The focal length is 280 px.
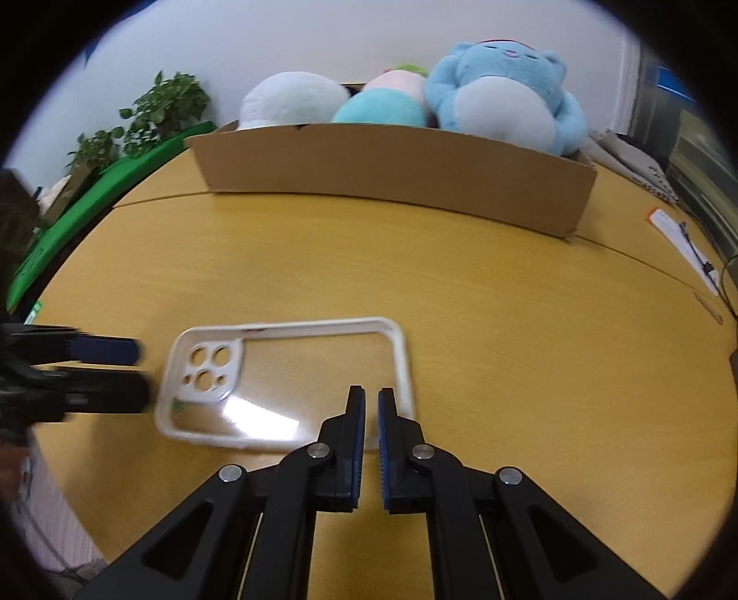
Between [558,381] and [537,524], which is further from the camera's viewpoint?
[558,381]

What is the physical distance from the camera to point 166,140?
840 millimetres

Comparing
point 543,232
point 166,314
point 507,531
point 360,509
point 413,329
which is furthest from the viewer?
point 543,232

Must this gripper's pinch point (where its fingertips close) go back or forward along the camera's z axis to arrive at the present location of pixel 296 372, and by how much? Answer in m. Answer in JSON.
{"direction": "forward", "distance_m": 0.027}

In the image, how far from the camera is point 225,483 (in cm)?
5.8

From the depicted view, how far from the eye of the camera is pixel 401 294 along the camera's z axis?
0.620 ft

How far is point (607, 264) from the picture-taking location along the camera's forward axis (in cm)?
20.3

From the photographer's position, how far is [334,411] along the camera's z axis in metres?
0.141

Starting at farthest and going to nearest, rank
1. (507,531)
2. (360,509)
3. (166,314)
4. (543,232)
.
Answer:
(543,232), (166,314), (360,509), (507,531)

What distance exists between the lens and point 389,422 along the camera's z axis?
9.4 centimetres

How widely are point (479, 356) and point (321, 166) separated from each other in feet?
0.725

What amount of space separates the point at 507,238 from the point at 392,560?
0.248 meters

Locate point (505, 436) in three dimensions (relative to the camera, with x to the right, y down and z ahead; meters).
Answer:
(0.071, 0.061, 0.127)

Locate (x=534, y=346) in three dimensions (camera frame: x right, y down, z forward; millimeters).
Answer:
(104, 18, 159)

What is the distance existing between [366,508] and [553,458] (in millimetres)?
101

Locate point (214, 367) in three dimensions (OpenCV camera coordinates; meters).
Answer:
(-0.100, 0.031, 0.160)

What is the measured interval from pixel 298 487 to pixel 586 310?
0.221 meters

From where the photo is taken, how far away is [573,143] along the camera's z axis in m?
0.183

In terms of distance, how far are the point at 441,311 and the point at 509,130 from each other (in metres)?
0.172

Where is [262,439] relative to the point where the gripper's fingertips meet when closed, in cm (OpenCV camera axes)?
(-5.8, 2.7, 0.3)

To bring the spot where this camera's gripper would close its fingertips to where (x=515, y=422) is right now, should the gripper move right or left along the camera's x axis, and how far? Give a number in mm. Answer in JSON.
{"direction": "right", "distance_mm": 77}

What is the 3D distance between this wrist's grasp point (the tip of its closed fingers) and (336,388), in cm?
2.8

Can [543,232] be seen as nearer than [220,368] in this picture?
No

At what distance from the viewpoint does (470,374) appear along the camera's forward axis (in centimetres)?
15.1

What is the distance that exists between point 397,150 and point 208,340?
0.211 metres

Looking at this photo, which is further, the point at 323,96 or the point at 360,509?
the point at 323,96

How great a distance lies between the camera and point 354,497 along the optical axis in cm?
6.4
